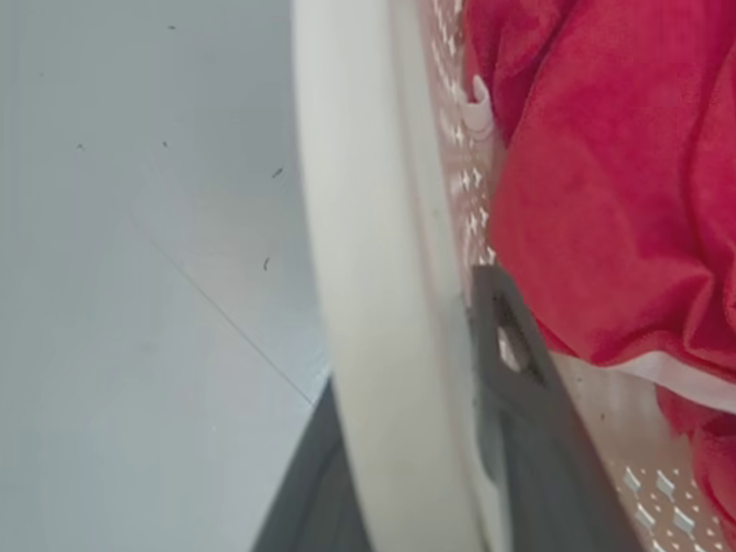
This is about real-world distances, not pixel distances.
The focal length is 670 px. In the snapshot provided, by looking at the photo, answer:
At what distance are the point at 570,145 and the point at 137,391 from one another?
184 millimetres

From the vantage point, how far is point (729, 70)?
0.161m

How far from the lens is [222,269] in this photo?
0.254 metres

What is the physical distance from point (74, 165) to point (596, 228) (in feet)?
0.609

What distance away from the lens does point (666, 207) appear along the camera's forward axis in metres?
0.176

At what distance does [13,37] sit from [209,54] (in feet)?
0.233

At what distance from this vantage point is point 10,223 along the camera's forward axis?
0.260 metres

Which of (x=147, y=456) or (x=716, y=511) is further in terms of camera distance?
(x=147, y=456)

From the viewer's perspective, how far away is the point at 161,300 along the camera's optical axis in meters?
0.260

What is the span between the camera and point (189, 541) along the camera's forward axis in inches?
11.00

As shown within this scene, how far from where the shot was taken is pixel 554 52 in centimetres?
17.7

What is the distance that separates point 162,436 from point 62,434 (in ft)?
0.125

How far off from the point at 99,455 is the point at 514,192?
0.624 ft

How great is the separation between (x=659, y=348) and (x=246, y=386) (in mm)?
152

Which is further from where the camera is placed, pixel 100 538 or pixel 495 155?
pixel 100 538

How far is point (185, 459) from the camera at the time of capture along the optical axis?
272mm

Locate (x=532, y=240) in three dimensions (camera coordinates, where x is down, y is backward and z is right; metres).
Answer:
(-0.010, -0.186, 0.046)

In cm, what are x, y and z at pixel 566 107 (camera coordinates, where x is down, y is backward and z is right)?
(-4.7, -17.8, 5.5)

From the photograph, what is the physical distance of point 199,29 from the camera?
236 millimetres

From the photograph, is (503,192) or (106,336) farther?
(106,336)

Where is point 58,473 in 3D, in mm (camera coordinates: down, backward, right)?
(74, -279, -116)
